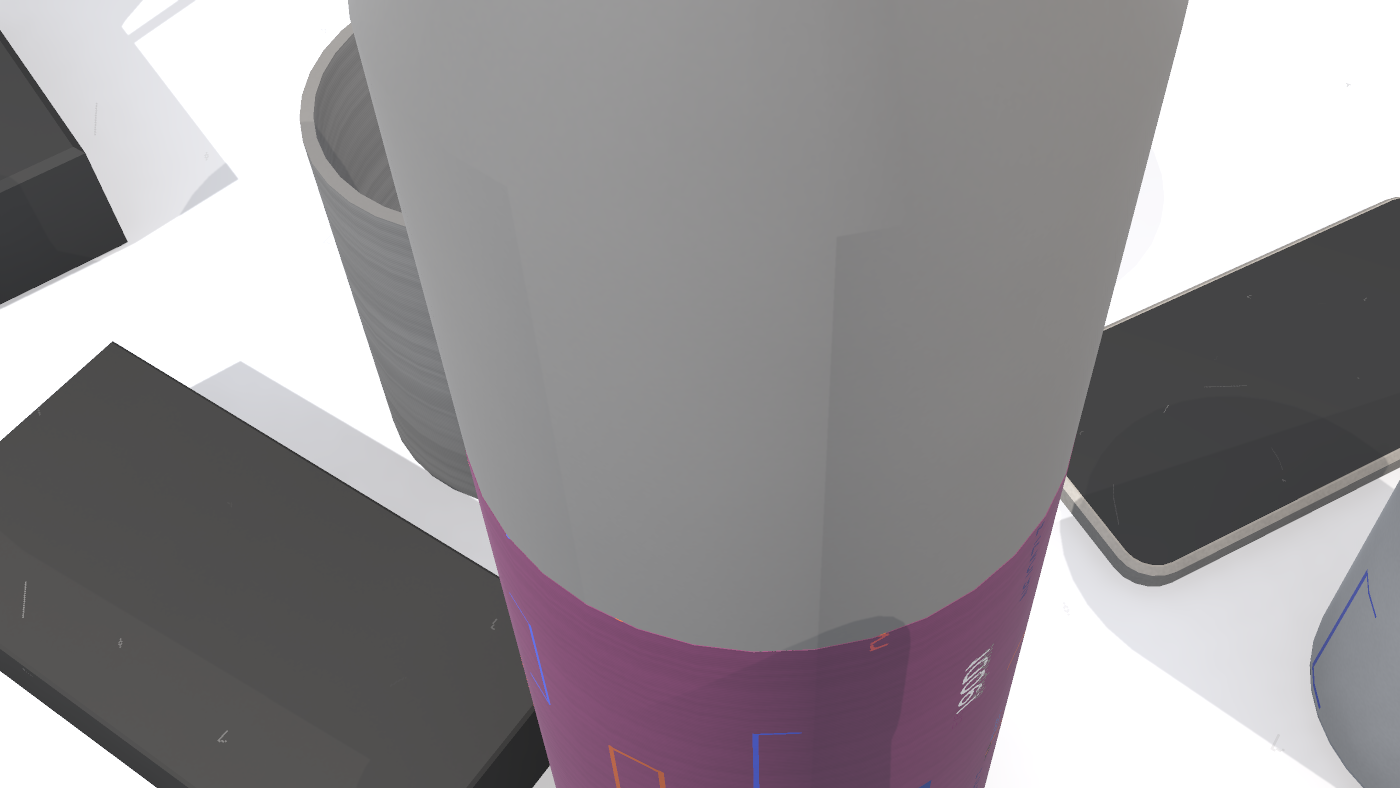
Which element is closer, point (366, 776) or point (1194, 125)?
point (366, 776)

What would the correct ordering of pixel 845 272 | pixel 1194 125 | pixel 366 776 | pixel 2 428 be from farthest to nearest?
pixel 1194 125
pixel 2 428
pixel 366 776
pixel 845 272

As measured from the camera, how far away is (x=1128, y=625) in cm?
37.7

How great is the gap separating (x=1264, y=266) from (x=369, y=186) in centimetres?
23.6

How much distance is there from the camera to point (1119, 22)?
0.483ft

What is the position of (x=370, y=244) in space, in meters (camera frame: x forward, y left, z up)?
(0.337, 0.069, 0.031)

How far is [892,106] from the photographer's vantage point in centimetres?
13.8

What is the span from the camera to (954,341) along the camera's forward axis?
0.160 metres

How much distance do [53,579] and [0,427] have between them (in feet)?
0.269

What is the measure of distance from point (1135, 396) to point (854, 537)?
9.53 inches

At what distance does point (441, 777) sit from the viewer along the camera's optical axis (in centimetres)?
32.9

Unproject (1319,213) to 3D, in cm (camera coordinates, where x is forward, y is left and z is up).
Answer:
(45.3, -17.5, 5.1)

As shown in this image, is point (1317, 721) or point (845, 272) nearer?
point (845, 272)

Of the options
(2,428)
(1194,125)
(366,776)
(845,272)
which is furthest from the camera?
(1194,125)

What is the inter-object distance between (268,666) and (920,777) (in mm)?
159

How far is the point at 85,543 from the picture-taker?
0.366 meters

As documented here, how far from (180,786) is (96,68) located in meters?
0.267

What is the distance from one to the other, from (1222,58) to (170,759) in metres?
0.362

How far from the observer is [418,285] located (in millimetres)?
339

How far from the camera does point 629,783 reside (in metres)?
0.253

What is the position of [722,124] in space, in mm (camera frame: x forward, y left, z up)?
(138, -2, 23)

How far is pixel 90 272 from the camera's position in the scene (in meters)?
0.457

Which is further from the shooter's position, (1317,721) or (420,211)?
(1317,721)
